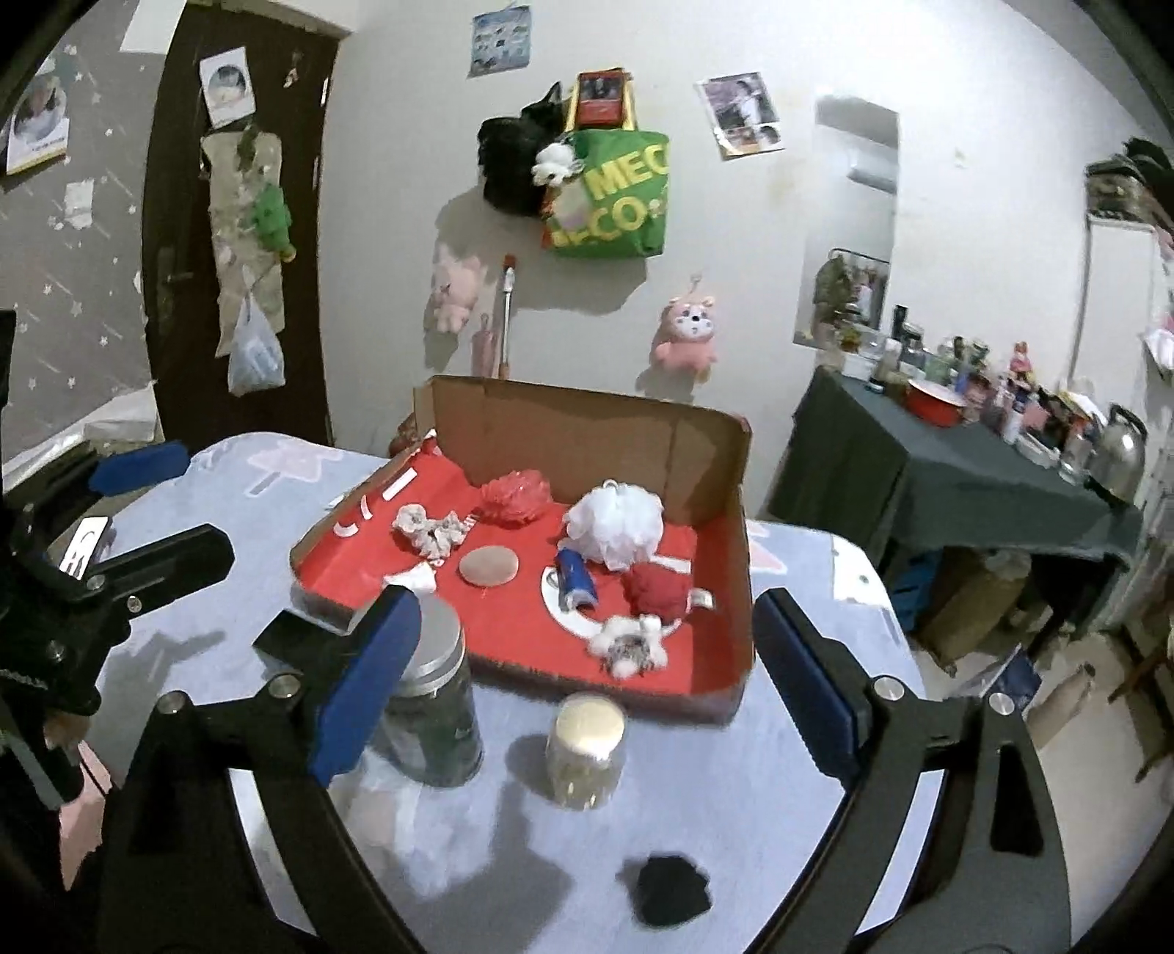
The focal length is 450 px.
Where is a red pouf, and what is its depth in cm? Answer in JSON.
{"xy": [657, 588], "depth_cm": 36.7}
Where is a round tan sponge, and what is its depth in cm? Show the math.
Position in the image: (489, 566)
Edges: (457, 566), (519, 566)
Apparent size = 519 - 457 = 62 px
True size ≈ 5.7 cm
Distance from the camera = focal length × true size / apparent size = 450 × 5.7 / 62 = 41.4 cm
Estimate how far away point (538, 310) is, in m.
1.40
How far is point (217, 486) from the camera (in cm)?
48.3
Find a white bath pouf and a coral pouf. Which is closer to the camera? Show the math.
White bath pouf: at (615, 525), depth ≈ 41.2 cm
Coral pouf: at (516, 497), depth ≈ 46.1 cm
Compare the depths: 41.2 < 46.1
Closer to the camera: white bath pouf
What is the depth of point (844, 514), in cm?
92.3
